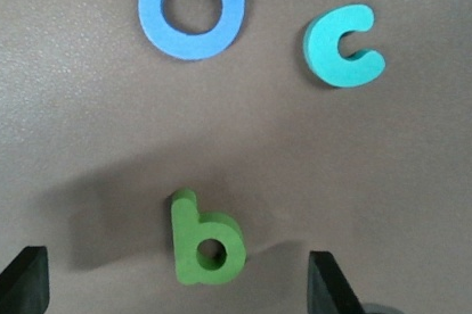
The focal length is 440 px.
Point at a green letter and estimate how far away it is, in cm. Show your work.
Pixel: (194, 228)
Edge pixels: (174, 238), (241, 233)
Size in the image = sqrt((241 - 174)^2 + (238 - 233)^2) = 67 px
Actual size ≈ 2.3 cm
Depth = focal length * actual size / size in the image = 440 * 2.3 / 67 = 15.1 cm
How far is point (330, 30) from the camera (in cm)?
13.4
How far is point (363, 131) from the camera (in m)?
0.15
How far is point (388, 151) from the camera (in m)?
0.15
